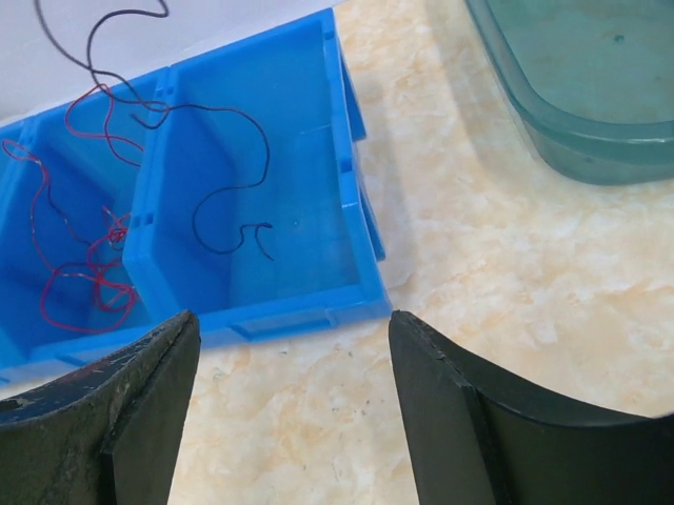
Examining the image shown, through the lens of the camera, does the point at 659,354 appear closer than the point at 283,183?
Yes

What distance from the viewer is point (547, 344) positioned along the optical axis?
0.305 metres

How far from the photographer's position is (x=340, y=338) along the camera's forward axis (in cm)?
34.6

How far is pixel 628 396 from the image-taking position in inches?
10.97

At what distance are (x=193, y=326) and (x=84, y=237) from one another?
36.9cm

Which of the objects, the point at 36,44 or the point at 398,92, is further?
the point at 36,44

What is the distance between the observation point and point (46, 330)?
36.9cm

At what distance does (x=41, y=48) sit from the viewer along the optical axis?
582 mm

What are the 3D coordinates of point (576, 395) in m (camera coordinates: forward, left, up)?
(0.286, -0.146, -0.088)

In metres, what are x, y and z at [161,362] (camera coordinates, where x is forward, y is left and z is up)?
(0.105, 0.042, -0.026)

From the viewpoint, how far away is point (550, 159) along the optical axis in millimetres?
352

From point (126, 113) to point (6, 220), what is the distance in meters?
0.144

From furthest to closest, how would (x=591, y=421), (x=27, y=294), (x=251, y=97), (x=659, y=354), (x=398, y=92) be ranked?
(x=398, y=92)
(x=251, y=97)
(x=27, y=294)
(x=659, y=354)
(x=591, y=421)

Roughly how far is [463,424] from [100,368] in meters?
0.073

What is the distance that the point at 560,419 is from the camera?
0.064 m

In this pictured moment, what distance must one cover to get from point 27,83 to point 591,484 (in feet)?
2.571

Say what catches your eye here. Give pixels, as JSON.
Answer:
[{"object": "dark cable", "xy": [234, 188]}]

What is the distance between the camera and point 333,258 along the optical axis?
0.380 m
